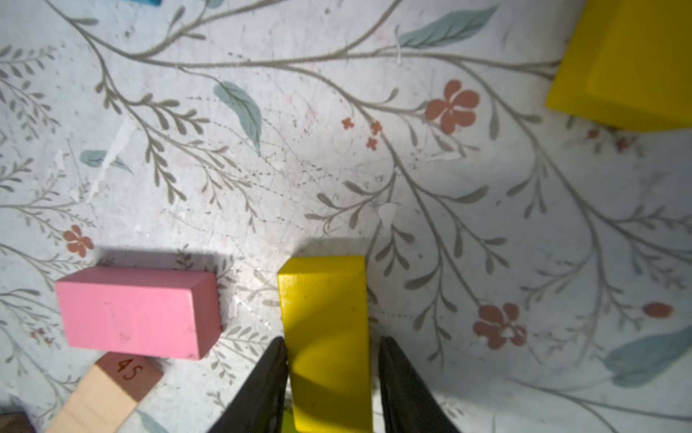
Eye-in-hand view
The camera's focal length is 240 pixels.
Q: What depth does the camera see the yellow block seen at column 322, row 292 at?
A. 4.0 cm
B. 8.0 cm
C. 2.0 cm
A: B
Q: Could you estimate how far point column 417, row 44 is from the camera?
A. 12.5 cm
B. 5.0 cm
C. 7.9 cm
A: C
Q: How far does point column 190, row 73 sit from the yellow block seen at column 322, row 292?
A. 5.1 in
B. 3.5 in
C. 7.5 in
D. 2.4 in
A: B
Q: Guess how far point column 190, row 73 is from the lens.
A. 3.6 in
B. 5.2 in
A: A
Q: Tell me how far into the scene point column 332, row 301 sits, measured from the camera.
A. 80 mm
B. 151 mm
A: A
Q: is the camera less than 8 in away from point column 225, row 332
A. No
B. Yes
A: B
